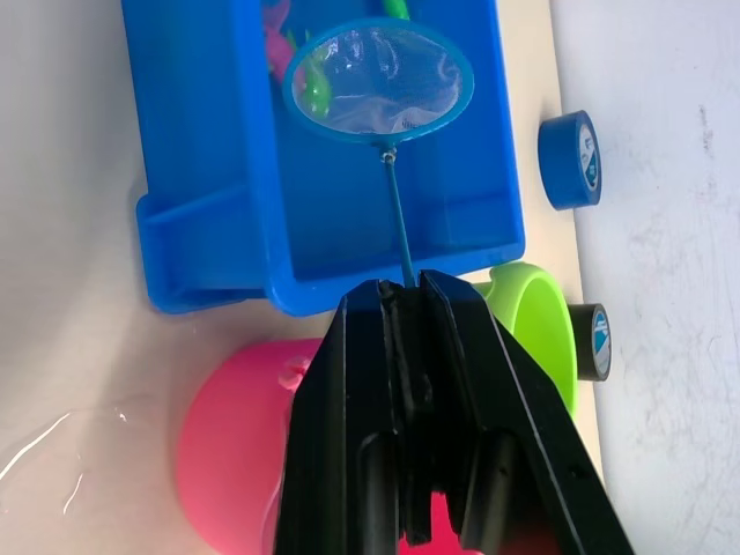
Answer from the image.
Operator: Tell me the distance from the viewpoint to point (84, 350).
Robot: 16.4cm
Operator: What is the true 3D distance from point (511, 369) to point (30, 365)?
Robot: 16.2cm
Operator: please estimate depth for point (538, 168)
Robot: 51.2cm
